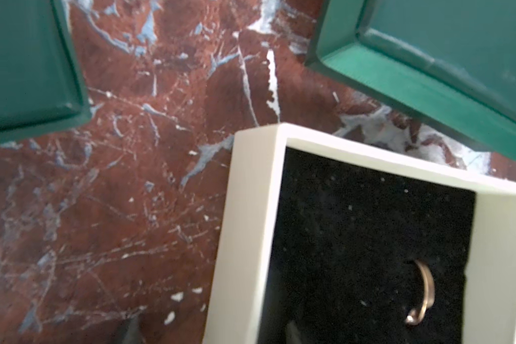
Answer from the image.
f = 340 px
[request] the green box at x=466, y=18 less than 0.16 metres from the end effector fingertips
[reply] yes
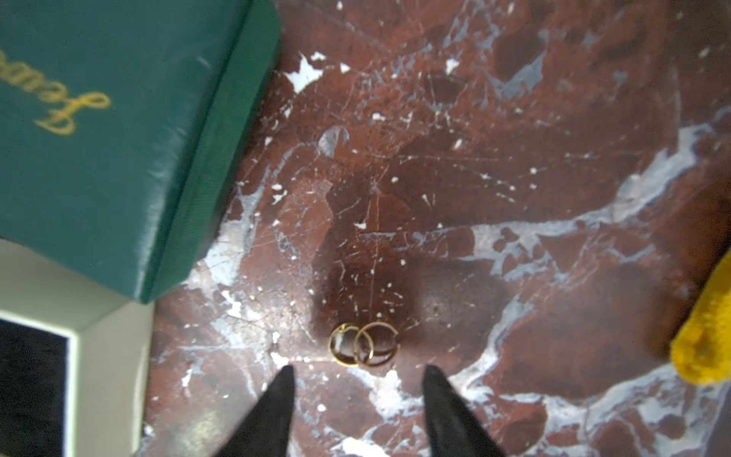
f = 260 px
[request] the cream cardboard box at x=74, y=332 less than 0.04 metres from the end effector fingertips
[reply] no
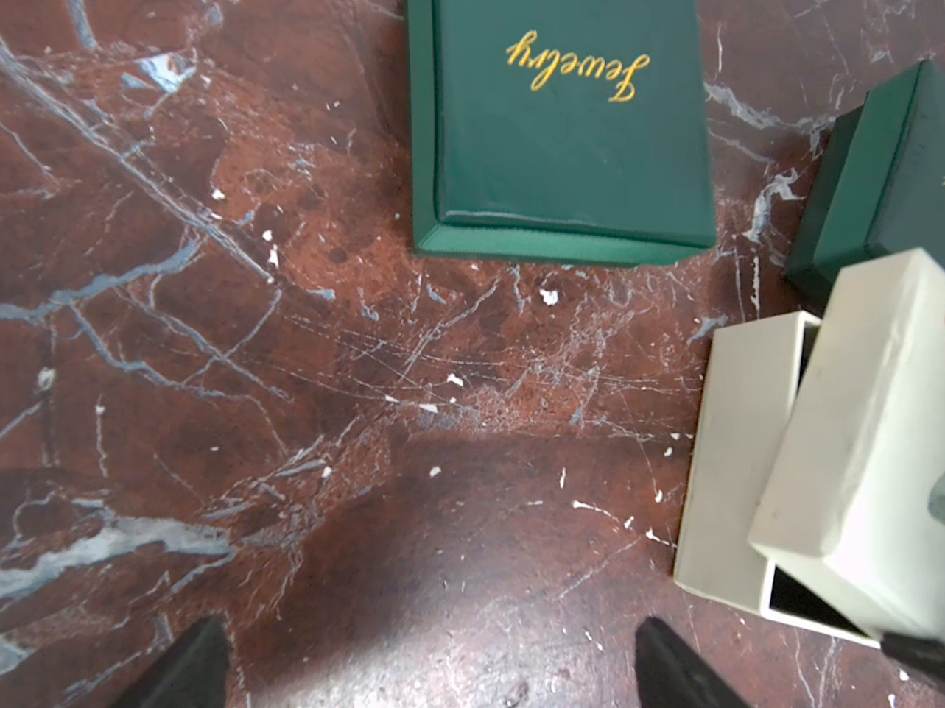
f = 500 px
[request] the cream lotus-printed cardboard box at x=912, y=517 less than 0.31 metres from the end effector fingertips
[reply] yes
